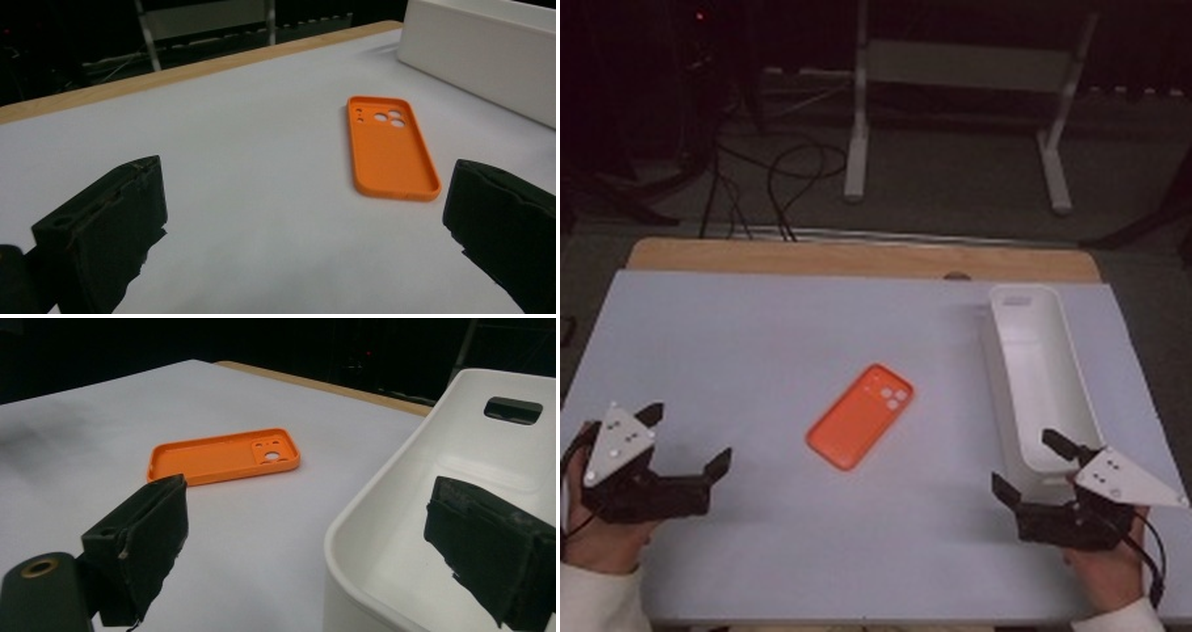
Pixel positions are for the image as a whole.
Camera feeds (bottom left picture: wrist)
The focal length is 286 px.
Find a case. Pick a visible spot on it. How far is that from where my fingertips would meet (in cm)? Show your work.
Where the fingertips would meet: at (300, 490), depth ≈ 11.2 cm
Case: at (223, 457), depth ≈ 31.2 cm
Forward = object depth - fingertip depth = 31.2 - 11.2 = 20.0 cm
Right of the fingertips ≈ -6.8 cm
Down from the fingertips ≈ -2.5 cm
Total distance = √(forward² + right² + down²) = √(20.0² + (-6.8)² + (-2.5)²) = 21.3 cm
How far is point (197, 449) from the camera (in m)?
0.33
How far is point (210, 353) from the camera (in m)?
1.42
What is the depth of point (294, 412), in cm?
41.3
